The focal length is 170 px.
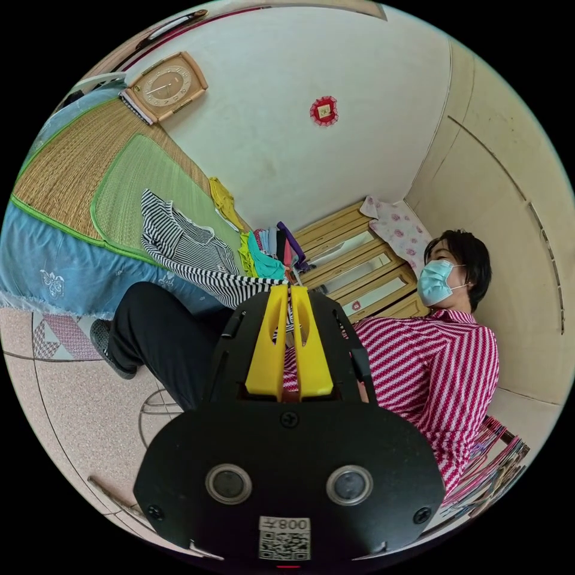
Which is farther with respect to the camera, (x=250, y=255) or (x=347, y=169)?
(x=347, y=169)

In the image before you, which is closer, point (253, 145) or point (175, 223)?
point (175, 223)

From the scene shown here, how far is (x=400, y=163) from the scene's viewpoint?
2052 mm

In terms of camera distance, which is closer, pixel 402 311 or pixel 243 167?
pixel 243 167

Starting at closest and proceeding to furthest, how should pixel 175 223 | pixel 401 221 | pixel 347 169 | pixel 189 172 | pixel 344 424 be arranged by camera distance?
1. pixel 344 424
2. pixel 175 223
3. pixel 189 172
4. pixel 347 169
5. pixel 401 221

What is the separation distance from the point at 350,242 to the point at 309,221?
83.3 cm

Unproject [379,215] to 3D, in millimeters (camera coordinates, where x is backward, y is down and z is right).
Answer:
(-2574, -1363, 1576)

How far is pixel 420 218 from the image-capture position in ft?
9.798

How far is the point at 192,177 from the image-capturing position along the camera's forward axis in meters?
1.053

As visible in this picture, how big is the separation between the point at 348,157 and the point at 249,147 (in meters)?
1.354

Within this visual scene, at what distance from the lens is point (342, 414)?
0.048 meters

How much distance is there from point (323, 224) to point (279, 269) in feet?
5.085

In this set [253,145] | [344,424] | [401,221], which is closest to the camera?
[344,424]

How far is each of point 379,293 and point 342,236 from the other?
1146 millimetres

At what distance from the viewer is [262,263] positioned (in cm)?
179.0

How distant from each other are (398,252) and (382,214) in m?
0.807

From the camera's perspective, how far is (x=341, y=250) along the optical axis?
2.757 meters

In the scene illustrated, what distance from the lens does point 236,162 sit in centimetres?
138.6

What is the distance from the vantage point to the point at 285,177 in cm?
182.5

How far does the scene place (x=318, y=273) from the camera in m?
2.750

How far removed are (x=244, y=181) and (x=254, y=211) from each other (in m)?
0.531

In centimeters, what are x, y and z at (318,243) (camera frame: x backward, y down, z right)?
(-280.4, -84.6, 47.0)

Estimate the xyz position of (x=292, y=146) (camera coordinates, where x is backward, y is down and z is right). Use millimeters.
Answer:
(-1429, -1596, 16)
